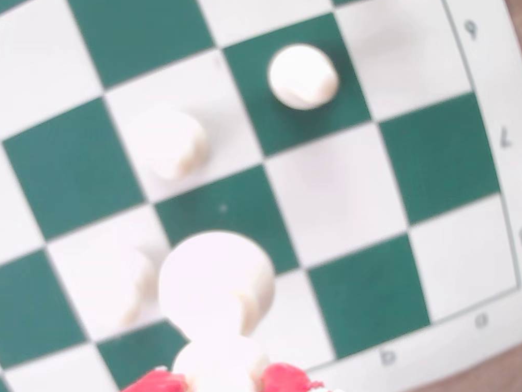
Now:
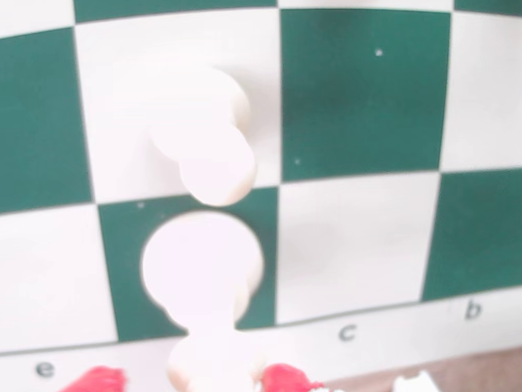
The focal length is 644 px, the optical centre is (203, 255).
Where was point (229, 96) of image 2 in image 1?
[139, 263]
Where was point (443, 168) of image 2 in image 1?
[305, 265]
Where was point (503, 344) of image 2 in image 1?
[434, 376]
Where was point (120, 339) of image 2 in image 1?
out of view
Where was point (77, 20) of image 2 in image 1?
[48, 242]
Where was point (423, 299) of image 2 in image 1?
[337, 358]
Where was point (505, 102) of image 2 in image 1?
[335, 204]
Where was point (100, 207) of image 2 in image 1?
[97, 343]
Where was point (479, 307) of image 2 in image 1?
[392, 353]
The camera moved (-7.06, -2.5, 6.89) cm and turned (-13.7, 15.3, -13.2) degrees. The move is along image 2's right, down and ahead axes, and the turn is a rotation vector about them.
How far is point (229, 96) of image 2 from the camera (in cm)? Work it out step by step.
Same point in image 1: (139, 263)
Lens distortion: too large to triangulate
Depth ~ 11.3 cm
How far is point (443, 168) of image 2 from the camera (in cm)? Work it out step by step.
Same point in image 1: (305, 265)
Lens distortion: too large to triangulate
Depth ~ 13.3 cm
